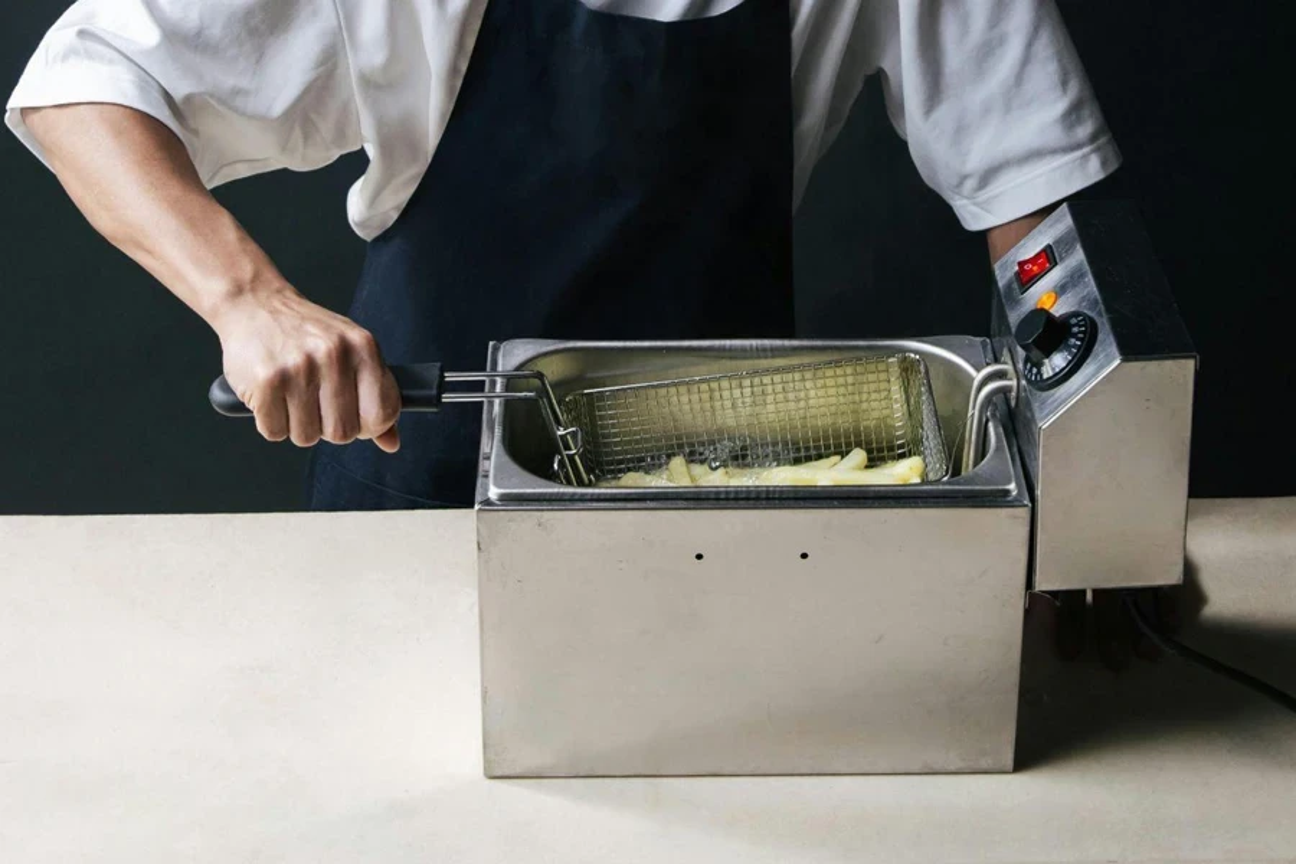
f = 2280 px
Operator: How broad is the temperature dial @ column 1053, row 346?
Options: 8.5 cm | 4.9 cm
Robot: 4.9 cm
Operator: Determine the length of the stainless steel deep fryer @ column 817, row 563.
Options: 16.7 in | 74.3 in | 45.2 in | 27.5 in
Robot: 16.7 in
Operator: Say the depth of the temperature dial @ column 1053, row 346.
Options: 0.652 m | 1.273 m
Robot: 1.273 m
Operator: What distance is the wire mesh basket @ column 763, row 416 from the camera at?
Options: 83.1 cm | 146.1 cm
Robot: 146.1 cm
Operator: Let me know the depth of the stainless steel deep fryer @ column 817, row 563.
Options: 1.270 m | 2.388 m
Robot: 1.270 m
